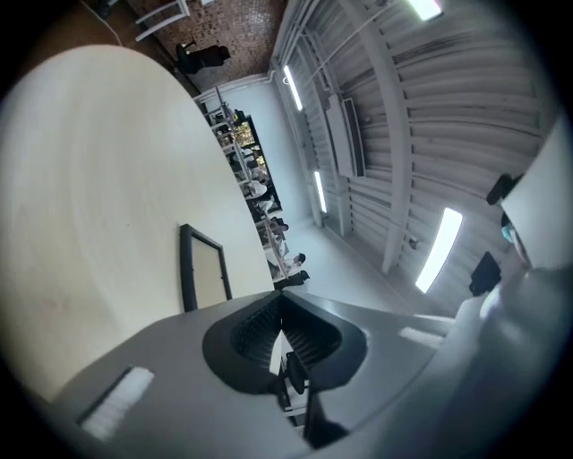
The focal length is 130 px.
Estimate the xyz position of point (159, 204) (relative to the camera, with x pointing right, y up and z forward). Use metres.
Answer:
(-0.166, 0.030, 0.140)

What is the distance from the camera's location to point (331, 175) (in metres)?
3.04

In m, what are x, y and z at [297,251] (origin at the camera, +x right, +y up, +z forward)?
(0.306, -0.592, 3.317)

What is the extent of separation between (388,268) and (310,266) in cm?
152.0

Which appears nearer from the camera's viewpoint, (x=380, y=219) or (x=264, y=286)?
(x=264, y=286)

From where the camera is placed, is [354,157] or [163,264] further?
[354,157]

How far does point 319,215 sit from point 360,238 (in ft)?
4.26

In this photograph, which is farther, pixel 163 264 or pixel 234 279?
pixel 234 279

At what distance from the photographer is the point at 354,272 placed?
2.38 meters

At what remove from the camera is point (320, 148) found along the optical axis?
3.03m

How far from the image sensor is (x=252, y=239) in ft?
2.10

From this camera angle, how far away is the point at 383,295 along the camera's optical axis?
5.965 ft

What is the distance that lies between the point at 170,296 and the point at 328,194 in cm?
363.3

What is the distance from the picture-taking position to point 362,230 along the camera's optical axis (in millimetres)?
2798

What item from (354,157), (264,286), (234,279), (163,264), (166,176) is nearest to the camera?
(163,264)

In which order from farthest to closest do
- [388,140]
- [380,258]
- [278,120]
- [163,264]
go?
[278,120], [380,258], [388,140], [163,264]

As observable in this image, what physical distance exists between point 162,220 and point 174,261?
54mm

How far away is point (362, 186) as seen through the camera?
7.562 ft

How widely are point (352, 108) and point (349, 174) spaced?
1.04m

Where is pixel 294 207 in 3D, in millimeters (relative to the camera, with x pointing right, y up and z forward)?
(271, 621, 4149)

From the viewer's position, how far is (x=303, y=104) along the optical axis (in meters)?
2.69

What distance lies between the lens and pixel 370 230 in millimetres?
2523

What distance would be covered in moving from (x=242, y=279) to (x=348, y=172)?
238.9 centimetres
